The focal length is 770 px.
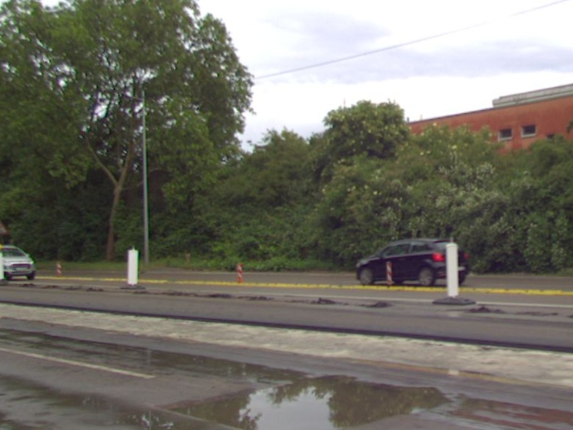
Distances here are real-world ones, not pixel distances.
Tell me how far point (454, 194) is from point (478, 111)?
399 inches

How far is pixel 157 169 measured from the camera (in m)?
48.5

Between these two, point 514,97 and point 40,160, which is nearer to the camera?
point 514,97

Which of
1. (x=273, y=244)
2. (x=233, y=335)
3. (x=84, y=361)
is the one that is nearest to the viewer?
(x=84, y=361)

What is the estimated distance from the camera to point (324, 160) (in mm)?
40086

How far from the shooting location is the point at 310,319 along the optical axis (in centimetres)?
1391

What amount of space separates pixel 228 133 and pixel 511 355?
43.0 meters

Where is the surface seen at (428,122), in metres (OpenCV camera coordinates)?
(7.89, -4.97, 42.32)

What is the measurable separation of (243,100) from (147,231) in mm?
10756

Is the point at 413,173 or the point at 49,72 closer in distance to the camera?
the point at 413,173

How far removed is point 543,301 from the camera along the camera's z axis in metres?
15.8

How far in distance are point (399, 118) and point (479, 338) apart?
29460 mm

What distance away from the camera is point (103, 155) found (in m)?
55.8

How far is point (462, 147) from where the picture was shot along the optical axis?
35.1 metres

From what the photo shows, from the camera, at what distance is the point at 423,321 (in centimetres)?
1249

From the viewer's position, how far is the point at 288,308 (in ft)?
52.7

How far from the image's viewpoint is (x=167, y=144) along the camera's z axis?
47.1 m

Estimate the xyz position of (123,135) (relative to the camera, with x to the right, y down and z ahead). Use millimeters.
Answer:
(-10505, -5063, 53862)

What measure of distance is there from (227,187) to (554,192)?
22918 mm

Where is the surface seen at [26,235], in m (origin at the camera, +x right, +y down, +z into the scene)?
(-19.03, 1.60, 61.63)

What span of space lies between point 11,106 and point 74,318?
3375cm

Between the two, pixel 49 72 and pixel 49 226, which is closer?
pixel 49 72

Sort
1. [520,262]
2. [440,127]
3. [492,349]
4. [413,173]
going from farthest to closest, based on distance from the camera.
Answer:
1. [440,127]
2. [413,173]
3. [520,262]
4. [492,349]
